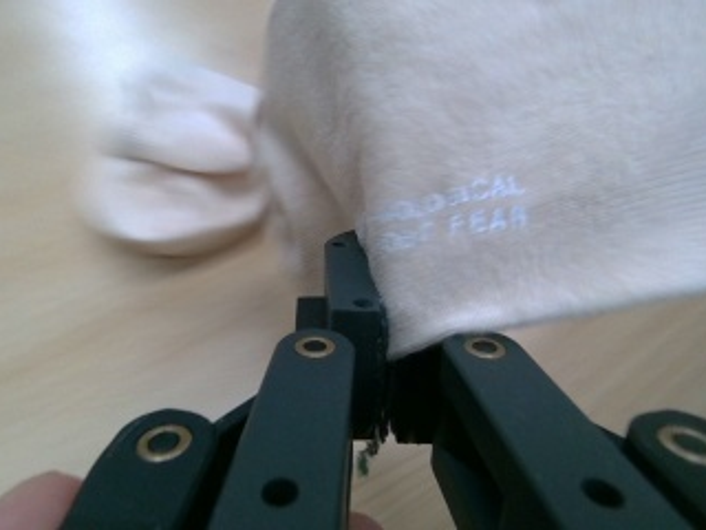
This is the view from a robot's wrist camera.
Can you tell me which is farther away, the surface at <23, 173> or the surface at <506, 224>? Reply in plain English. It's the surface at <23, 173>.
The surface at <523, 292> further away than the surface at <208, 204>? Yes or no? no
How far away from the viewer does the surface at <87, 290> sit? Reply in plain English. Estimated at 16.1 cm.
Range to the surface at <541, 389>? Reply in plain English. 6.5 cm.
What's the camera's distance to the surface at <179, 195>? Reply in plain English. Roughly 18.8 cm.
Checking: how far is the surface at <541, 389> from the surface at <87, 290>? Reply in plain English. Just about 15.2 cm.
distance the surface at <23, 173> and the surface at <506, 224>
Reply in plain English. Straight line: 19.9 cm.
